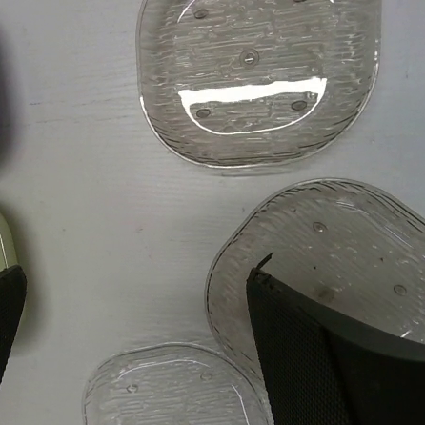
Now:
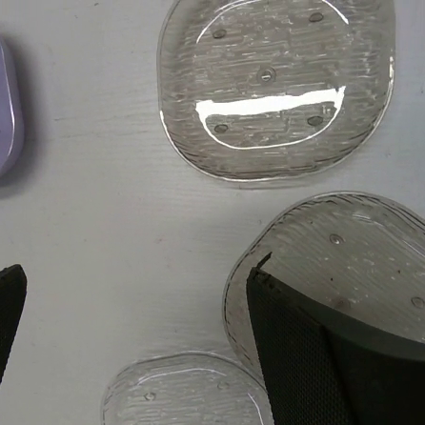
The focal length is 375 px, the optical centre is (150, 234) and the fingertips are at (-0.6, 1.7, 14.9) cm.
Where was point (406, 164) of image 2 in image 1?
[390, 150]
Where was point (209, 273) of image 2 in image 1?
[191, 262]
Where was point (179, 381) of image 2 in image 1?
[161, 373]
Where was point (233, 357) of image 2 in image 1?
[216, 348]
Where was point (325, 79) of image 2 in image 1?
[309, 62]
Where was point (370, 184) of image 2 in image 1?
[354, 170]
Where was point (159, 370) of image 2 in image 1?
[141, 361]
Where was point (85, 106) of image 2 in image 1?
[62, 89]
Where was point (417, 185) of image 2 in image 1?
[401, 171]
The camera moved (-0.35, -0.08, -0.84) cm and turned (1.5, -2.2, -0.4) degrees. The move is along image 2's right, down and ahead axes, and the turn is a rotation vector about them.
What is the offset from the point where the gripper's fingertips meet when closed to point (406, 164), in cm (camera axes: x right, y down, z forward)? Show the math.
Same point in image 1: (390, 150)
Lens distortion: small
Without the rotation = (390, 150) rotated by (-1.5, 2.2, 0.4) degrees = (410, 160)
Parallax in x = 410 − 406 = 4 px, too small to triangulate
Depth ≈ 23.1 cm
Right of the camera ≈ 16.0 cm
Down from the camera ≈ -4.4 cm
From the fingertips = (right, down, depth) − fingertips = (16.0, -4.4, 23.1) − (-0.6, 1.7, 14.9) = (16.6, -6.1, 8.2) cm
If I closed now, would that point be between the fingertips? no
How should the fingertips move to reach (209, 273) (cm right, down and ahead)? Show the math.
Same point in image 1: (191, 262)
Lens distortion: small
Without the rotation = (191, 262) rotated by (-1.5, 2.2, 0.4) degrees = (206, 272)
Parallax in x = 206 − 209 = -3 px, too small to triangulate
Depth ≈ 28.1 cm
Right of the camera = (x − centre x) × depth / focal length = (209 − 150) × 28.1 / 375 = 4.4 cm
Down from the camera = (y − centre y) × depth / focal length = (273 − 234) × 28.1 / 375 = 2.9 cm
From the fingertips = (right, down, depth) − fingertips = (4.4, 2.9, 28.1) − (-0.6, 1.7, 14.9) = (5.0, 1.2, 13.2) cm
If I closed now, would that point be between the fingertips? no
